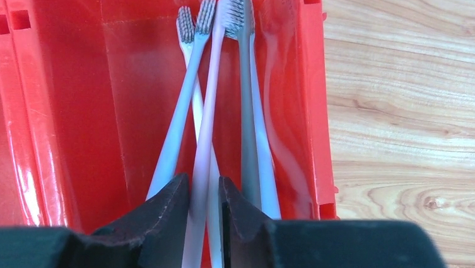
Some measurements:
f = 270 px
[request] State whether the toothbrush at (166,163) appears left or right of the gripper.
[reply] left
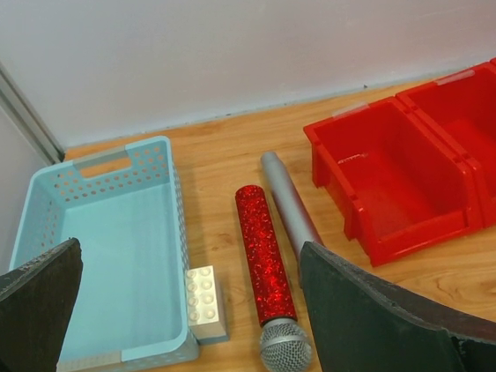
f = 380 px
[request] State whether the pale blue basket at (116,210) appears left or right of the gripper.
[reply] left
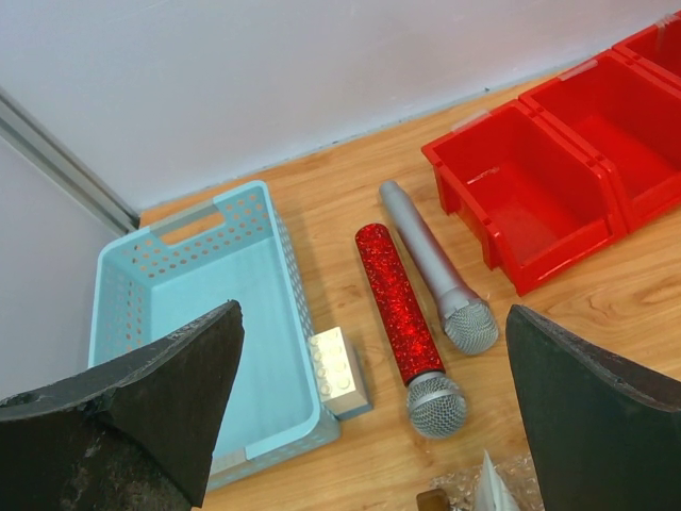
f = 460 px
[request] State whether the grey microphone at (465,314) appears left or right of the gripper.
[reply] right
